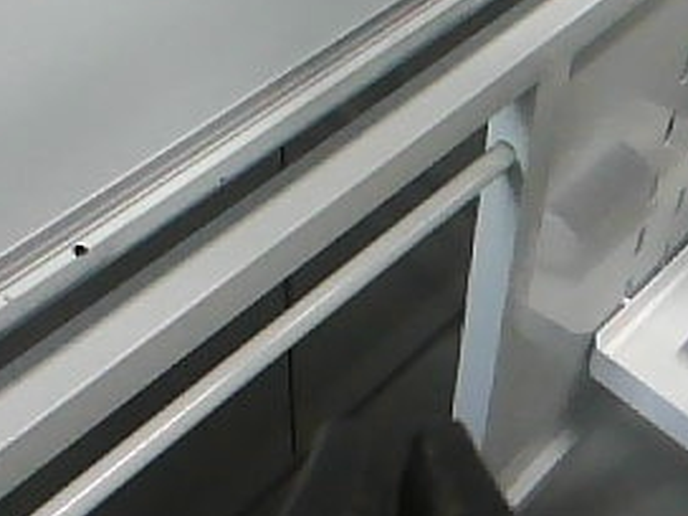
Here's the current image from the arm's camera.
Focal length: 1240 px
the spot at x=385, y=115 camera distance: 0.374 m
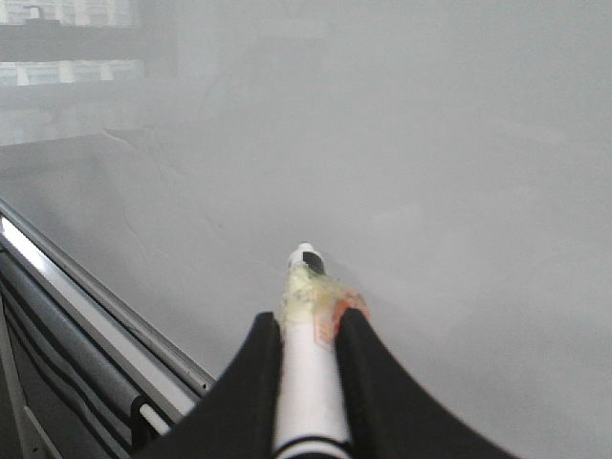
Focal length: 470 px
the whiteboard located at x=459, y=191 camera distance: 0.175 m
